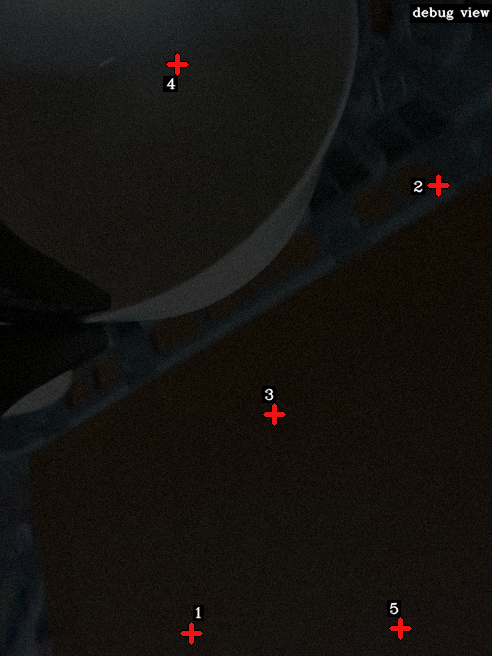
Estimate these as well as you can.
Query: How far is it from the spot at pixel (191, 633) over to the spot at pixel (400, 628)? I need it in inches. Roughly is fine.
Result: 8
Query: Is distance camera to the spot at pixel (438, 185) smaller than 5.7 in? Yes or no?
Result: no
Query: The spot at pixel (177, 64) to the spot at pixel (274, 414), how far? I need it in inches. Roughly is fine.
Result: 15
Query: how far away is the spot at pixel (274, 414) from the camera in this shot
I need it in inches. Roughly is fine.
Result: 19
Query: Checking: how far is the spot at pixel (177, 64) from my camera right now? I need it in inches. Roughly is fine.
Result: 6
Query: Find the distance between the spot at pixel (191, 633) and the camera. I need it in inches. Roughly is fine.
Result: 17
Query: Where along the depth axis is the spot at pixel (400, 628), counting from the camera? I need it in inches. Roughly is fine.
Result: 15
